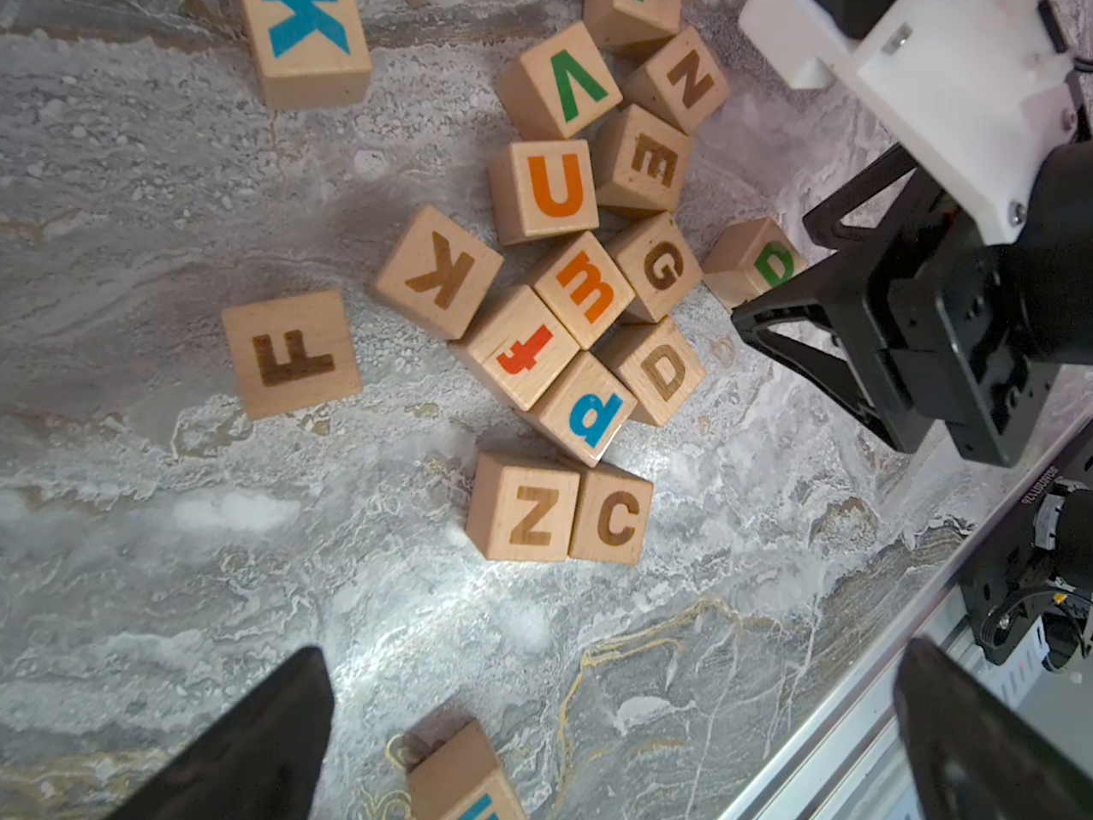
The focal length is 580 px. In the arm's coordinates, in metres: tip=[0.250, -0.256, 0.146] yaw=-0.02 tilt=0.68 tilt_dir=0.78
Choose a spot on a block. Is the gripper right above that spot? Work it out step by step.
Block: pixel (437, 275)
Where the gripper would land: (439, 491)
Gap right in the image ≈ -0.006 m
Gap up in the image ≈ 0.071 m
Image right, in the arm's axes = (cos(yaw), sin(yaw)) = (cos(-0.02), sin(-0.02)) = (1.000, -0.020)
Image up, in the arm's axes = (-sin(yaw), cos(yaw)) = (0.020, 1.000)
Move = gap right × image right + gap up × image up = -0.006 × (1.000, -0.020) + 0.071 × (0.020, 1.000) = (-0.005, 0.071) m
New position = tip + move = (0.250, -0.256) + (-0.005, 0.071) = (0.245, -0.185) m
Length of the move = √((-0.005)² + 0.071²) = 0.071 m
Lined up (within 0.02 m)? 0.071 ≥ 0.02, so no
